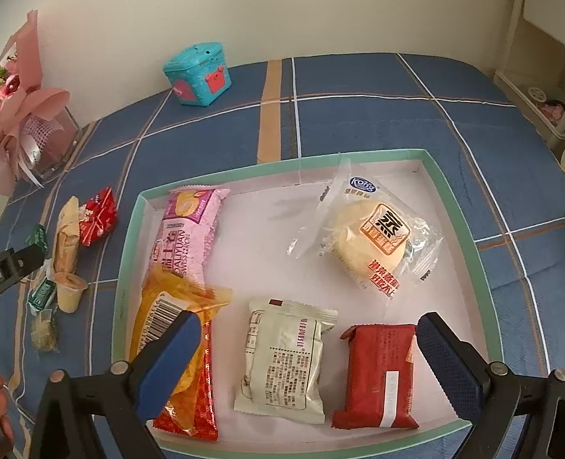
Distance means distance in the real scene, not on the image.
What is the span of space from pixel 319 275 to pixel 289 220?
57 millimetres

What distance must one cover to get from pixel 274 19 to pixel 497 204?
1.418ft

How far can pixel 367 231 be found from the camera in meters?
0.160

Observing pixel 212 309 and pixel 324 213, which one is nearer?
pixel 212 309

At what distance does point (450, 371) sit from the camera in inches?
2.53

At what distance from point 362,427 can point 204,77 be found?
1.411 feet

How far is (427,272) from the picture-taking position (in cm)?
16.4

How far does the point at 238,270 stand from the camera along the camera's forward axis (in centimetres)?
20.9

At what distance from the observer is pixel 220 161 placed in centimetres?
27.7

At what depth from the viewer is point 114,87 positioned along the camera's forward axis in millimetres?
401

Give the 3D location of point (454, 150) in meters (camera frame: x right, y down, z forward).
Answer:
(0.191, -0.091, 0.236)

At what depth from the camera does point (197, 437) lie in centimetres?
13.9

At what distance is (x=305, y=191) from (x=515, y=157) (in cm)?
27.9

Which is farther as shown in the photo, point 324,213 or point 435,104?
point 435,104

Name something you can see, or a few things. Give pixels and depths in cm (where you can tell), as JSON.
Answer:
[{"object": "white packet", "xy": [285, 361], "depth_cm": 15.2}, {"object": "green-rimmed box", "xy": [467, 234], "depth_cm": 16.2}, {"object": "orange pack", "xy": [188, 302], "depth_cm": 14.8}, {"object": "red packet", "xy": [380, 376], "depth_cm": 13.1}, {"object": "pink roll pack", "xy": [190, 230], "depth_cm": 19.6}, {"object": "clear-wrapped pastry", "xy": [370, 239]}]

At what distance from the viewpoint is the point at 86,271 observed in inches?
9.58

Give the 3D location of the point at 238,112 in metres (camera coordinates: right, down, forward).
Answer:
(-0.061, -0.155, 0.320)

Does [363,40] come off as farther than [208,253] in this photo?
Yes
